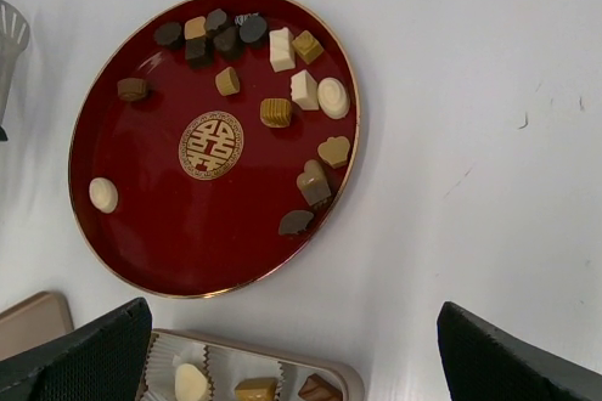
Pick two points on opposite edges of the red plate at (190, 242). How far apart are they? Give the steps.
True span ≈ 29.8 cm
Edge pixels: (100, 258), (328, 30)
Span in the image = sqrt((328 - 100)^2 + (258 - 30)^2) = 322 px
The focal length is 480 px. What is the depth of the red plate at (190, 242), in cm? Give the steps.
Distance from the camera = focal length * true span / span in the image = 480 * 29.8 / 322 = 44.4 cm
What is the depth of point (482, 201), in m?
0.38
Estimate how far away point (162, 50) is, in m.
0.50
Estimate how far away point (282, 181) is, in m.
0.43
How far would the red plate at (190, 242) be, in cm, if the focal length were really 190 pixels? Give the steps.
Distance from the camera = focal length * true span / span in the image = 190 * 29.8 / 322 = 17.6 cm
